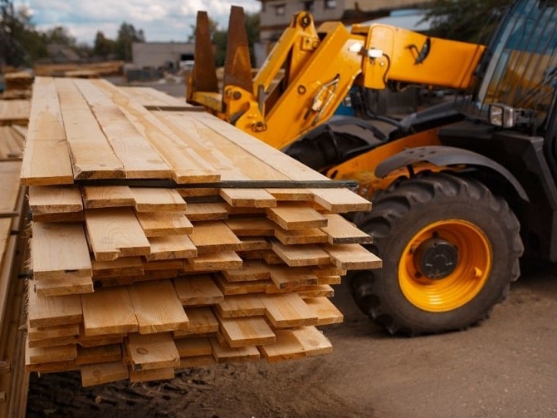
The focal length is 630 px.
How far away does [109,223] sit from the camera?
8.43 ft

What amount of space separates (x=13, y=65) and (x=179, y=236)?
46.8 metres

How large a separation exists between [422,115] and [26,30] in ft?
212

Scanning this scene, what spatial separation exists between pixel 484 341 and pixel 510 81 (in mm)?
2215

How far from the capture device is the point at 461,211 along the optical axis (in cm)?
472

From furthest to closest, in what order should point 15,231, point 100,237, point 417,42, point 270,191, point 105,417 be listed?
point 417,42 → point 15,231 → point 105,417 → point 270,191 → point 100,237

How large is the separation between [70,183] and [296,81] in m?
3.05

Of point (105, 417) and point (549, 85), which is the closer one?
point (105, 417)

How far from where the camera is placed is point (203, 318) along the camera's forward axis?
289cm

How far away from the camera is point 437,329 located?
490 centimetres

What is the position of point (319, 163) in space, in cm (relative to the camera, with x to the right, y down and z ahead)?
(44, -49, 672)

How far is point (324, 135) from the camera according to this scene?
22.0 ft

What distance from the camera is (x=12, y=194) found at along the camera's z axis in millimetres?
5208

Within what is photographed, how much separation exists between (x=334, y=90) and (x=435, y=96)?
11970mm

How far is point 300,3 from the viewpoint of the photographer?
40.9 meters

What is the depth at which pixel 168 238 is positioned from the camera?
8.54 ft

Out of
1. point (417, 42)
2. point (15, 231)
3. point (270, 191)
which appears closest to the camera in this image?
point (270, 191)

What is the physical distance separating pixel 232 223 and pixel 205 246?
0.94 feet

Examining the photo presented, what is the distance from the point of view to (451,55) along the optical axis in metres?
5.82

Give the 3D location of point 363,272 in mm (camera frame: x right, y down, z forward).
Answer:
(622, 469, 4608)

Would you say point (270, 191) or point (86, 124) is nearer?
point (270, 191)

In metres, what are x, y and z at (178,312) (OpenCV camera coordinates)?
(-0.42, 0.44, 2.66)

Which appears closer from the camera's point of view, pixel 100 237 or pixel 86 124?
pixel 100 237
